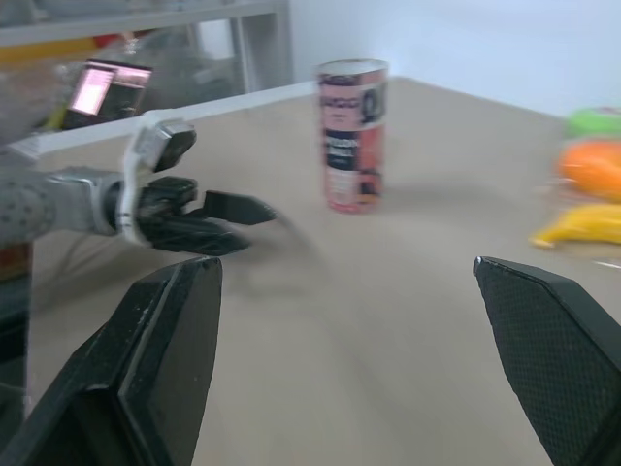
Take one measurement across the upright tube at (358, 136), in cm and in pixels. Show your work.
Physical size: about 5.9 cm
Opposite edges: (322, 136), (382, 136)
Size in pixels = 382 - 322 = 60 px
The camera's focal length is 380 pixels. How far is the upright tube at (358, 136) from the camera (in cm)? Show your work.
Distance from the camera = focal length * physical size / size in pixels = 380 * 5.9 / 60 = 37.4 cm
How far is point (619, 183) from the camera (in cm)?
36.6
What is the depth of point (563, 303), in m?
0.069
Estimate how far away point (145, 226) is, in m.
0.311
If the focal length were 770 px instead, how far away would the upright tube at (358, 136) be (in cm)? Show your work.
Distance from the camera = focal length * physical size / size in pixels = 770 * 5.9 / 60 = 75.7 cm
